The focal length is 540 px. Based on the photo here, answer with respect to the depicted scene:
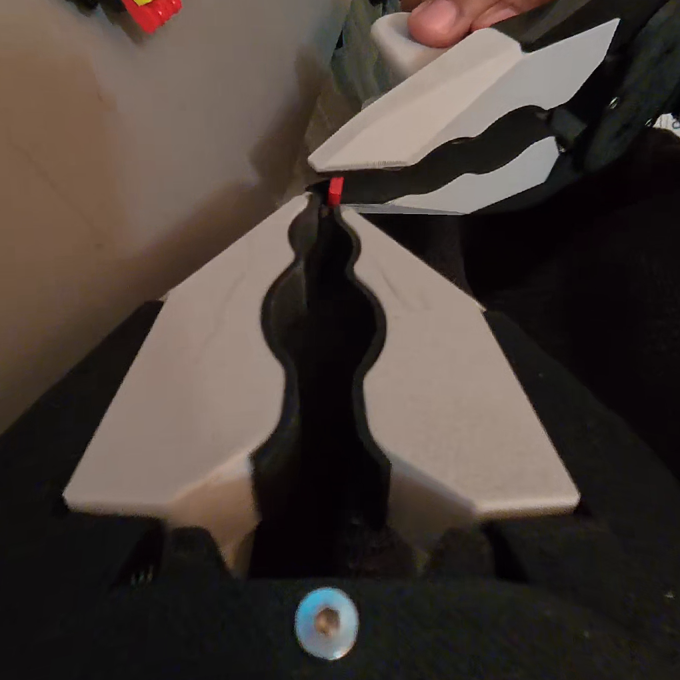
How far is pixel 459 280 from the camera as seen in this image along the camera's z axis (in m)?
0.241

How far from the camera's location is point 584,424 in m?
0.077

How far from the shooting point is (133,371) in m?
0.084

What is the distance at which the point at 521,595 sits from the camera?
0.187 feet

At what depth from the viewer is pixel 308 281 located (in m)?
0.196

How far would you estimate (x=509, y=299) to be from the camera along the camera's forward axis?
25.8cm

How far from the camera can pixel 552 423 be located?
0.254 ft

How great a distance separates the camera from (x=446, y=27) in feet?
0.490

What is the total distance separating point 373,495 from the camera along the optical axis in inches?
3.13
